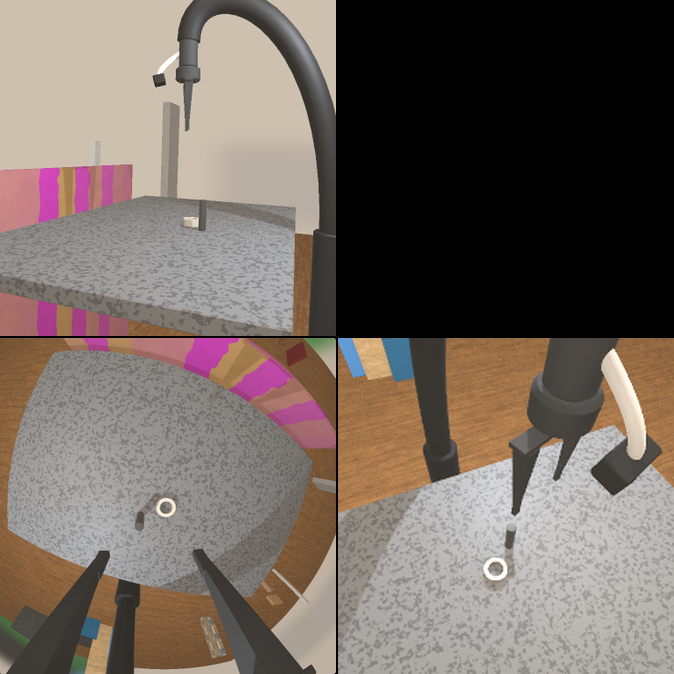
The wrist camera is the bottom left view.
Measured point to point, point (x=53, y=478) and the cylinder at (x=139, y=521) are 277 millimetres apart.
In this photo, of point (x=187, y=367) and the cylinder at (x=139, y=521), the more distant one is point (x=187, y=367).
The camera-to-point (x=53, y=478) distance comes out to 336 millimetres.
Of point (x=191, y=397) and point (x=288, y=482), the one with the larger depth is point (x=288, y=482).
